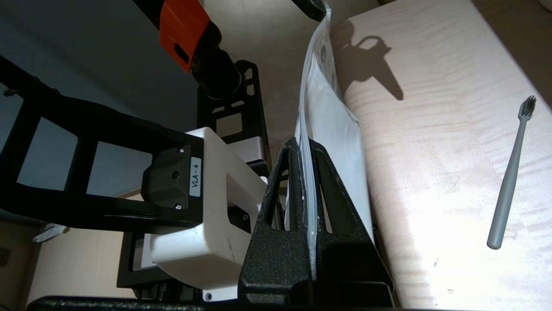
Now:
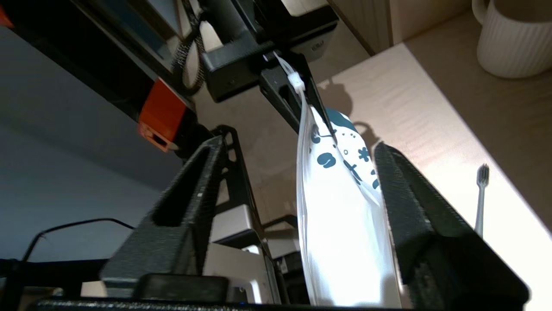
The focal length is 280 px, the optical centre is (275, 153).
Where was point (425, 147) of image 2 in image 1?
[465, 80]
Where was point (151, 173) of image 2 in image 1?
[158, 115]
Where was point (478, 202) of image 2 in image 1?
[518, 135]
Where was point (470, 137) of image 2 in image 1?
[517, 72]
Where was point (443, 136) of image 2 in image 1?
[487, 71]
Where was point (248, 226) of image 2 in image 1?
[260, 157]
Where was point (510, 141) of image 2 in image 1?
out of view
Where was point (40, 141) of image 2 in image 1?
[51, 54]
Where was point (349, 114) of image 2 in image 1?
[386, 45]
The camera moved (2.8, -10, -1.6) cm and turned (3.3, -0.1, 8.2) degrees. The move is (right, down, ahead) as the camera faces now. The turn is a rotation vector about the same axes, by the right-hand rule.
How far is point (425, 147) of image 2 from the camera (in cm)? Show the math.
In image 1: (465, 80)
Lens distortion: small
With the camera's turn undone = (465, 80) rotated by (-3.3, 0.1, -8.2) degrees = (452, 71)
Disparity in y = 71 - 147 = -76 px
Pixels from centre = 71 - 153 = -82 px
Depth = (focal length · move down - pixels from centre · move ahead) / disparity = (280 · (-10) - (-82) · (-1.6)) / (-76) = (-2800 - 131.2) / (-76) = -2931.2 / (-76) = 38.6 cm
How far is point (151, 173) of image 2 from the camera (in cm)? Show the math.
In image 1: (158, 115)
Lens distortion: small
With the camera's turn undone = (158, 115) rotated by (-3.3, 0.1, -8.2) degrees = (156, 148)
Disparity in y = 148 - 173 = -25 px
Pixels from centre = 148 - 153 = -5 px
Depth = (focal length · move down - pixels from centre · move ahead) / disparity = (280 · (-10) - (-5) · (-1.6)) / (-25) = (-2800 - 8) / (-25) = -2808 / (-25) = 112.3 cm
